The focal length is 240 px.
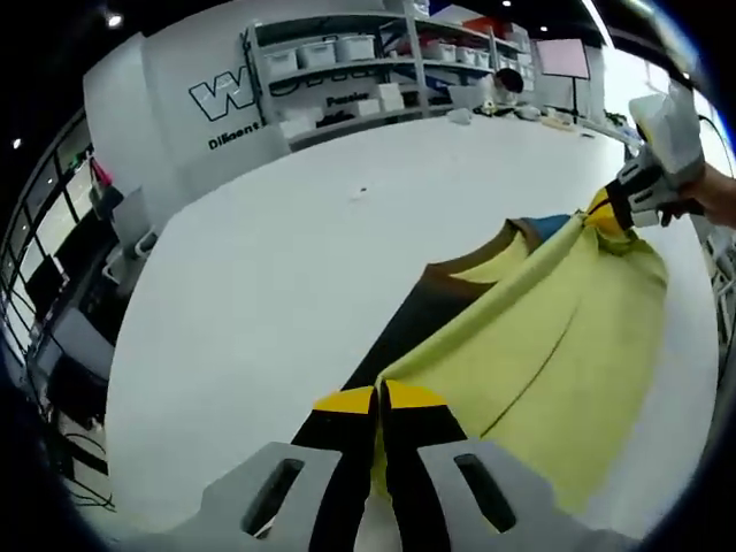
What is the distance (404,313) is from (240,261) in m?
0.227

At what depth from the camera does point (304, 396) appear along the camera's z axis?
144 millimetres

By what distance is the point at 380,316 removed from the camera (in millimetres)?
184

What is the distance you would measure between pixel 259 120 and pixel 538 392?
2664mm

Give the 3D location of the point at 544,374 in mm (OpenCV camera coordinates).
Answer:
(103, 60, 112)

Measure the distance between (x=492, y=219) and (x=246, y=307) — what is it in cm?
28.6

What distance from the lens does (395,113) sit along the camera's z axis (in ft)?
6.417

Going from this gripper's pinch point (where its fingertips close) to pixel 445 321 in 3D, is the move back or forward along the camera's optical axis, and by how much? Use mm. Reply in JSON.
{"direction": "forward", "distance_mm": 33}

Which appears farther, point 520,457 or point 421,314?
point 421,314

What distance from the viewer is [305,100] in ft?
6.516

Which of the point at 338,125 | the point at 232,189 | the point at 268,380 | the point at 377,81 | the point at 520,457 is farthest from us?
the point at 377,81

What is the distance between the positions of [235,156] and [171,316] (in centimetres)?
79.7

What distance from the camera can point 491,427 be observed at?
99 mm

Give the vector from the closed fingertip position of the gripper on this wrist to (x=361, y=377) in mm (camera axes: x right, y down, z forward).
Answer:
(-5, 12, 16)

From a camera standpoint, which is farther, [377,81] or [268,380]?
[377,81]

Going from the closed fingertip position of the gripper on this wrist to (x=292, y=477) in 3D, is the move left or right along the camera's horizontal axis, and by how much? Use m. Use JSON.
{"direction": "left", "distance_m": 0.021}

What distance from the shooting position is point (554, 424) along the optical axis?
8.8cm

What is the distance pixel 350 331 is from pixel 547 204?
0.310 metres

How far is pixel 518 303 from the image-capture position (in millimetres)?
150

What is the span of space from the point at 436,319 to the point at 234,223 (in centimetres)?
39.8

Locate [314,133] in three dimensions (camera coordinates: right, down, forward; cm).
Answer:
(-47.5, -113.9, 169.5)

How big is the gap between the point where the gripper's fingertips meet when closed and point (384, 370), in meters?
0.010

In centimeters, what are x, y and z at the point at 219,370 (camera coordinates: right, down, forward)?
(-13.1, 8.1, 16.5)

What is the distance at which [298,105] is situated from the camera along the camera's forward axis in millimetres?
1977

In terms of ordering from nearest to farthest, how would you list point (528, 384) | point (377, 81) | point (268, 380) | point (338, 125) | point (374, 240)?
1. point (528, 384)
2. point (268, 380)
3. point (374, 240)
4. point (338, 125)
5. point (377, 81)

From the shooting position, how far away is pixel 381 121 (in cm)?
235.9
